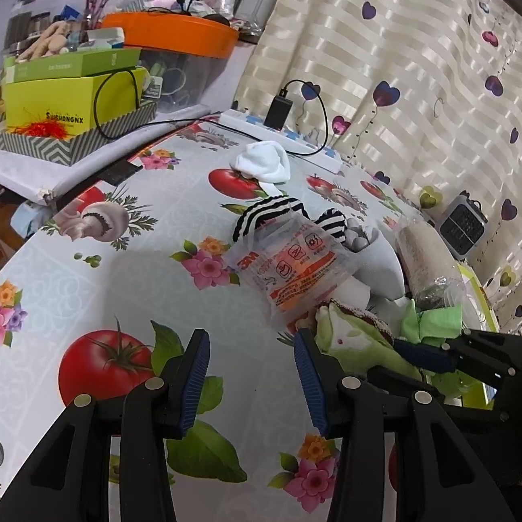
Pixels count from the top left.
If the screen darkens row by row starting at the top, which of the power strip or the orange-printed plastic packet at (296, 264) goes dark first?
the power strip

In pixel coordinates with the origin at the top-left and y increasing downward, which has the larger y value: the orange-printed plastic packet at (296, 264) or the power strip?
the orange-printed plastic packet

